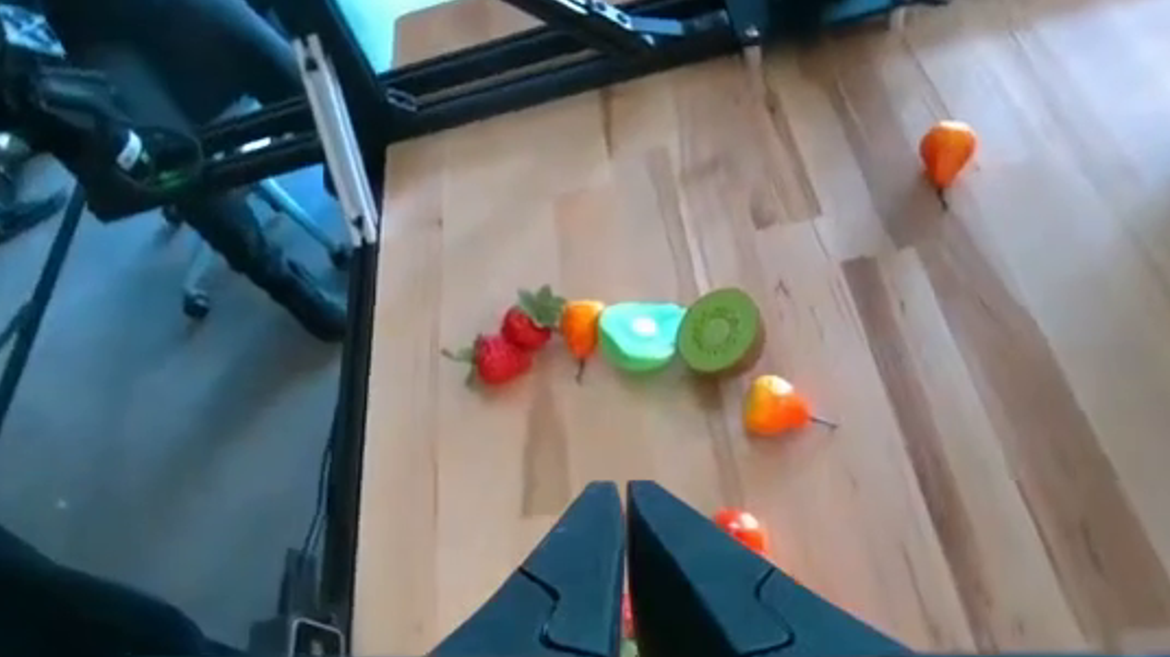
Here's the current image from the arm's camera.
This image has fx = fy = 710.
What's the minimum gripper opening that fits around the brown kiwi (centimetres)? 4.7 centimetres
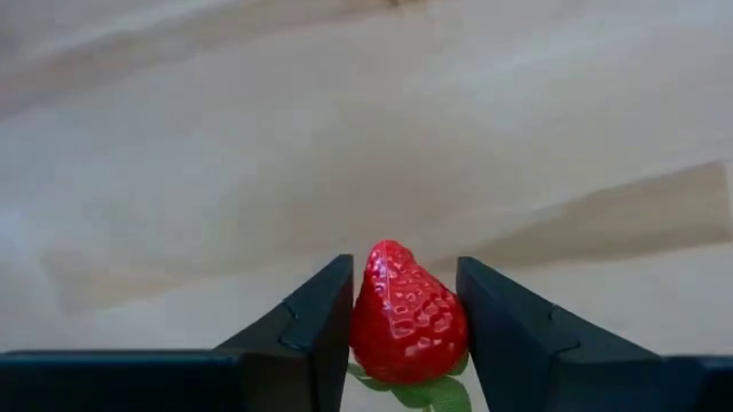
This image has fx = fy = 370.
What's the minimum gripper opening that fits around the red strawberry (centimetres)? 3.0 centimetres
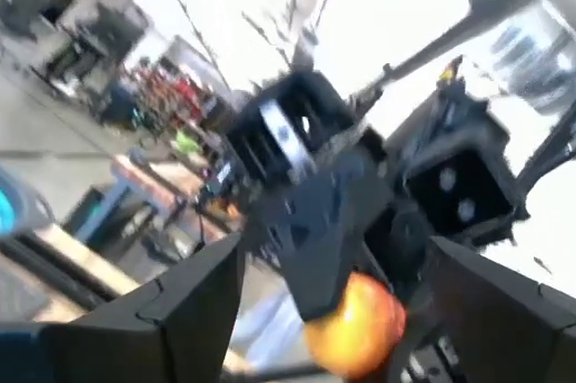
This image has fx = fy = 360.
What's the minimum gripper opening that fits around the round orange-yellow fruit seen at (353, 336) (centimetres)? 3.3 centimetres
